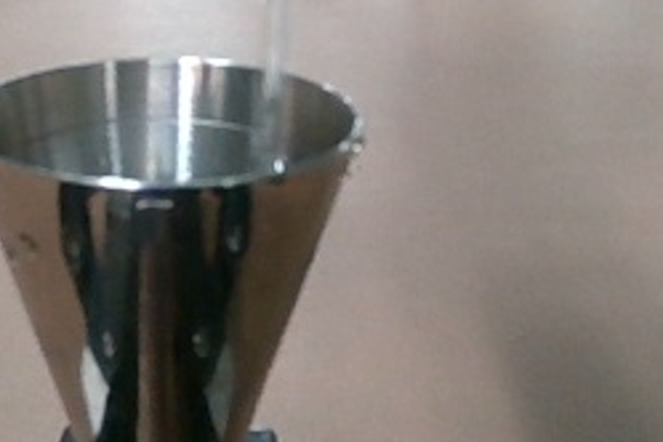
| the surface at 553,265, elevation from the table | 0mm |
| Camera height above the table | 198mm |
